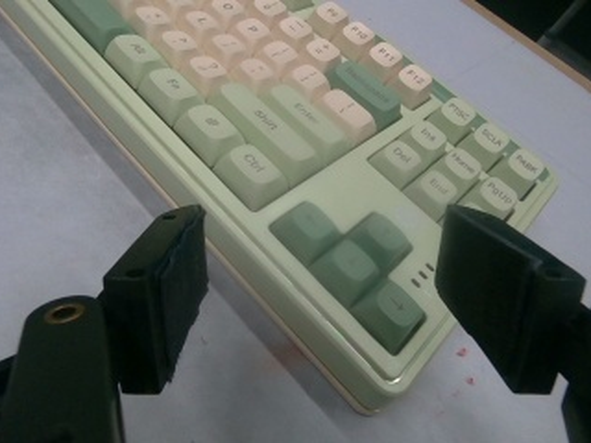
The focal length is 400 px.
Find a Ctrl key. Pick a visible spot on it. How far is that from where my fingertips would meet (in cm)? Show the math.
Where the fingertips would meet: pixel (322, 252), depth: about 11.2 cm
Ctrl key: pixel (250, 174), depth: about 13.8 cm
Forward = object depth - fingertip depth = 13.8 - 11.2 = 2.6 cm
Right of the fingertips: about -2.3 cm
Down from the fingertips: about -2.5 cm
Straight-line distance = sqrt(forward^2 + right^2 + down^2) = sqrt(2.6^2 + (-2.3)^2 + (-2.5)^2) = 4.3 cm
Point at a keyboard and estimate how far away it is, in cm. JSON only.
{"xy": [285, 122], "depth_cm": 15.7}
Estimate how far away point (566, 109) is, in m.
0.32
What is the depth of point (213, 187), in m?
0.14
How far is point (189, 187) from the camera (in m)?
0.14
